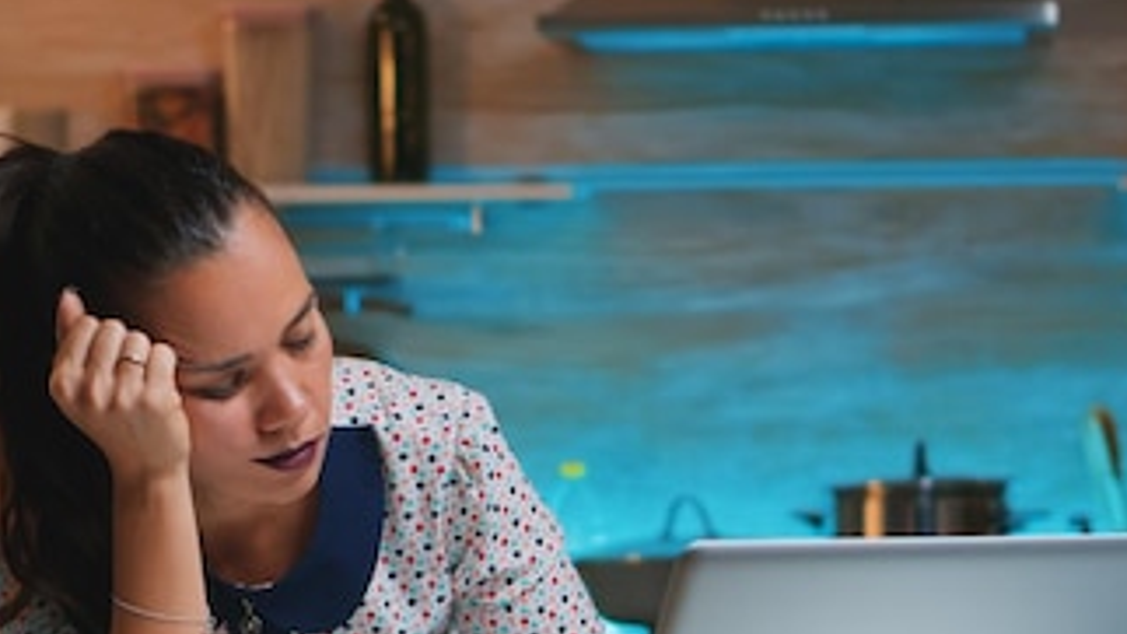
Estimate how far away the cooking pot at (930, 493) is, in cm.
445.3
